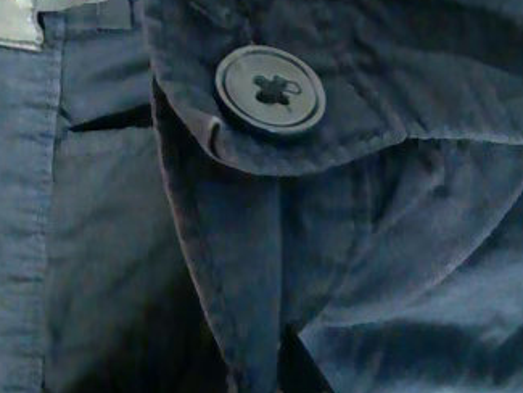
Tell me the width of the round button in the real world.
Answer:
3.2 centimeters
